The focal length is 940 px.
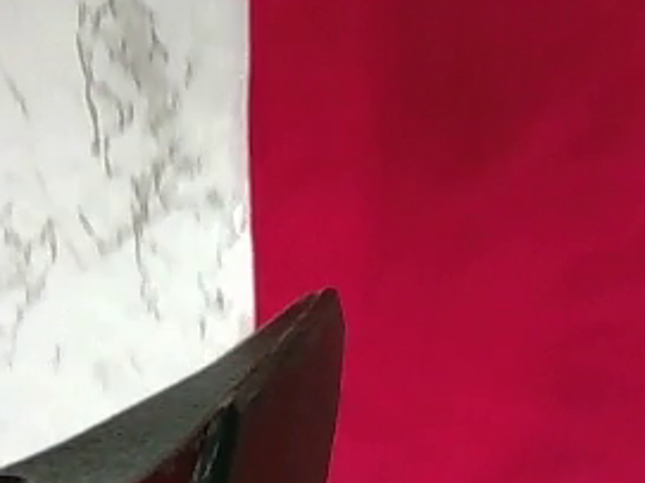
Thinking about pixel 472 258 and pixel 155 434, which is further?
pixel 472 258

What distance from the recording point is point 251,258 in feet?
0.65

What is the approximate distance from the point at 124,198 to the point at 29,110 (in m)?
0.02

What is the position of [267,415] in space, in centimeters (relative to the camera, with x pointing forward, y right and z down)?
(10.8, -0.6, 1.9)

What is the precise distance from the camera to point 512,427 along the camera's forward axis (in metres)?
0.20

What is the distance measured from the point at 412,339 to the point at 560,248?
0.04m

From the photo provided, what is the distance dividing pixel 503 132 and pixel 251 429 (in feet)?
0.30

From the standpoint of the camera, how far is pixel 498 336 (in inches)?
7.62

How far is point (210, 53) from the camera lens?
0.18 m

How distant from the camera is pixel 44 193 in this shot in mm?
199

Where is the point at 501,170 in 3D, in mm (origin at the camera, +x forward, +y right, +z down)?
(178, 35, -14)

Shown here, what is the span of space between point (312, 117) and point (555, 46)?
4.8cm

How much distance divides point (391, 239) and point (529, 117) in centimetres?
3.7

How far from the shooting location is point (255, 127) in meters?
0.18

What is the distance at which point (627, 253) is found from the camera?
0.592 feet

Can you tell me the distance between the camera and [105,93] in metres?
0.19

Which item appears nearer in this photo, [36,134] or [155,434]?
[155,434]

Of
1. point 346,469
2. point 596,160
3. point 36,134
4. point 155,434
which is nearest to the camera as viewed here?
point 155,434

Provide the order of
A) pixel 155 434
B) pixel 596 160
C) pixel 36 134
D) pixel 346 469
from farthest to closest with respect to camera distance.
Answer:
pixel 346 469
pixel 36 134
pixel 596 160
pixel 155 434

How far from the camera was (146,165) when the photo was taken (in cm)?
19.2

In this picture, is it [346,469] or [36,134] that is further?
[346,469]

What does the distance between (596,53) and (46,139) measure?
0.11m

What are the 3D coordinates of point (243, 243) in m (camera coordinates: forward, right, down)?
(0.196, -0.015, 0.000)
